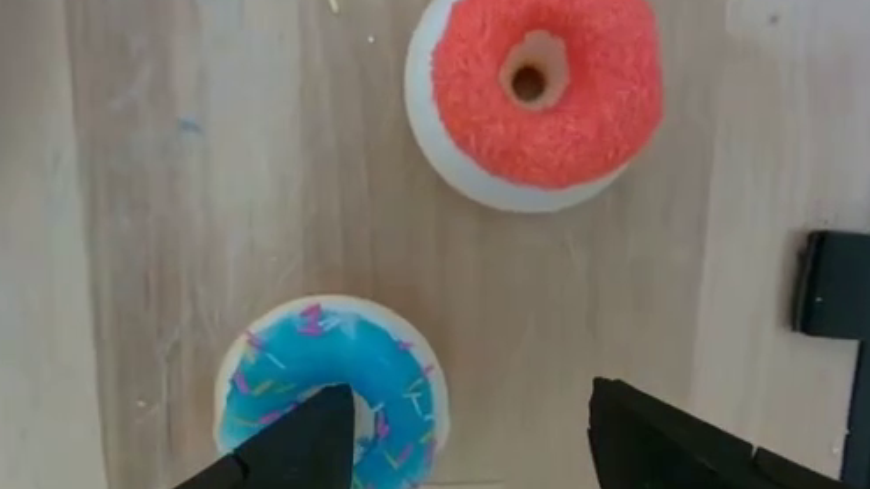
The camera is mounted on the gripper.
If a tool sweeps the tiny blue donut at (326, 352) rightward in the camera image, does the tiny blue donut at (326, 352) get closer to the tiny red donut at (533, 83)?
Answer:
Yes
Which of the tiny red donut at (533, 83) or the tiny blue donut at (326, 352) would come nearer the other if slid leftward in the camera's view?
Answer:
The tiny red donut
